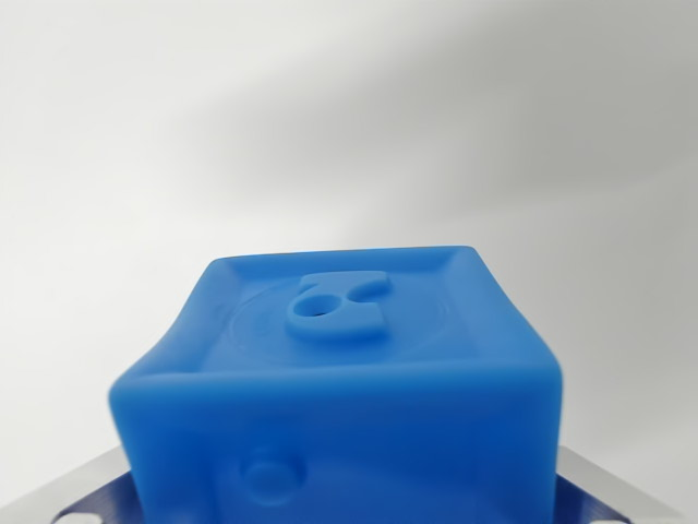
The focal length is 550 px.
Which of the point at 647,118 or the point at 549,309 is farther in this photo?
the point at 549,309

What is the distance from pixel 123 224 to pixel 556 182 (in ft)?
0.64

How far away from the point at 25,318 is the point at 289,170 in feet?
0.48

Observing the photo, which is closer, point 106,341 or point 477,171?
point 477,171

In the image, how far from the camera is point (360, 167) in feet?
0.80

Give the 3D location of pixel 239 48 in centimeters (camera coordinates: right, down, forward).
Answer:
(-4.9, -8.9, 23.0)

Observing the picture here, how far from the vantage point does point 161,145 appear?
24.2cm

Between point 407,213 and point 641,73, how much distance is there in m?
0.11

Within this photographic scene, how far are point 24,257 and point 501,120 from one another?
22.4 centimetres

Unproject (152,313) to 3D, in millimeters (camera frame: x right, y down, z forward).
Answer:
(-98, 24, 265)

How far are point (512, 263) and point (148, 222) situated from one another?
16.8 cm

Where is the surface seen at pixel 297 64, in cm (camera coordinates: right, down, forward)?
(-2.5, -8.3, 23.2)

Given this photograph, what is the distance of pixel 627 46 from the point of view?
0.23 metres

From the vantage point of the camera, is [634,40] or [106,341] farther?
[106,341]

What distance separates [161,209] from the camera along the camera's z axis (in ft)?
0.82

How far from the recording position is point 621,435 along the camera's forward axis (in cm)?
28.3

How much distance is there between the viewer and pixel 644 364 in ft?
0.89

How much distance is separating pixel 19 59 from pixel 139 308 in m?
0.12

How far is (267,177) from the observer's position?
0.806 feet

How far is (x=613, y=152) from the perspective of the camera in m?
0.24

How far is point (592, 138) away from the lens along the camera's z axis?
24.1cm
